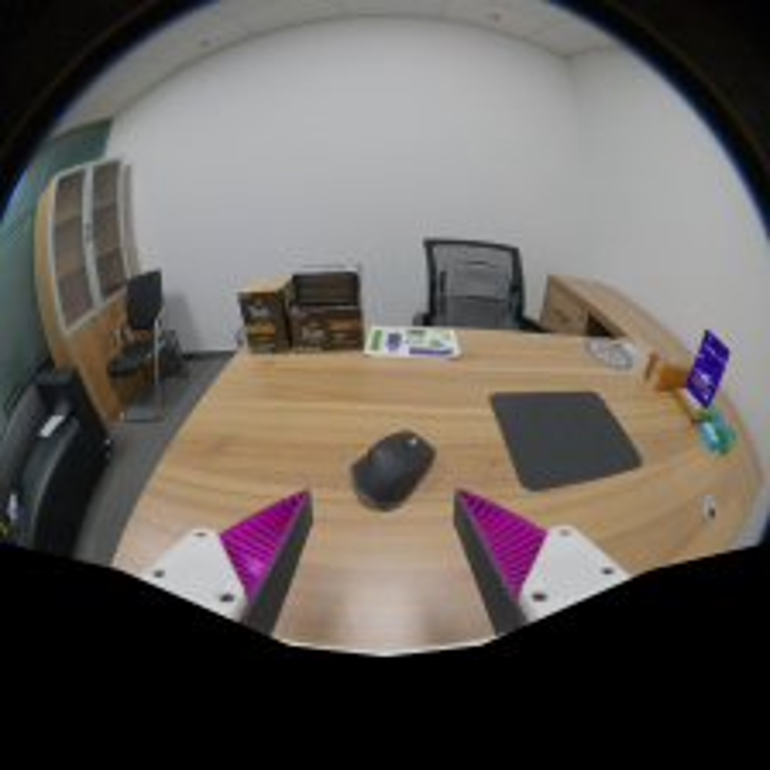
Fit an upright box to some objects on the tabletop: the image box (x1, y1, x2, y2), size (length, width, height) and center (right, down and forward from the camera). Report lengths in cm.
- black computer mouse: [351, 430, 437, 509]; [10.4, 6.5, 4.7]; [1.4, 10.2, 34.7] cm

